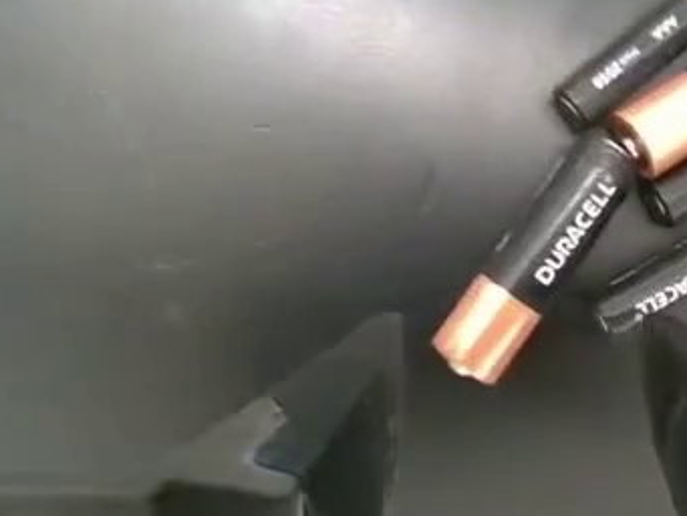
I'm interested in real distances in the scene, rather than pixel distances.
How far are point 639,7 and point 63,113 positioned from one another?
0.118 meters

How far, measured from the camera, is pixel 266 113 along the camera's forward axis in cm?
13.5

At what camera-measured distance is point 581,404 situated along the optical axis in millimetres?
132

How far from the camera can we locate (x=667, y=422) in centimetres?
8.9

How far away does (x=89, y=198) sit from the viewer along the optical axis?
0.459ft

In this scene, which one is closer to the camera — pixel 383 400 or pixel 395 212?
pixel 383 400

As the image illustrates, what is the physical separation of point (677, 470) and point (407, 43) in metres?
0.091

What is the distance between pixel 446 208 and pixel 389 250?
14 mm

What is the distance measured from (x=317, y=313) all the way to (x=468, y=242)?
3.4 cm

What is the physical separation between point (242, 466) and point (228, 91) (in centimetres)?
9.0

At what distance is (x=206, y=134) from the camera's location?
0.136 metres

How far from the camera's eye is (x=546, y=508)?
13.4cm

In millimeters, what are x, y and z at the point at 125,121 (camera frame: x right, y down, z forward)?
(-42, -27, 138)

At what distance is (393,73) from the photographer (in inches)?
5.16

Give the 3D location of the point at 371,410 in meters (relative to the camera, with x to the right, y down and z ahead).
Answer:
(0.004, 0.020, 0.088)

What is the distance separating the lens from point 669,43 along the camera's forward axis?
11.9 centimetres

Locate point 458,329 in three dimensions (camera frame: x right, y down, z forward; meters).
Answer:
(0.022, 0.014, 0.126)

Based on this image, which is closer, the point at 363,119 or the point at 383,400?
the point at 383,400

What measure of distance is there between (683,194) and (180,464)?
10.2cm

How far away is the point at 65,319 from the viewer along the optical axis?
142 millimetres
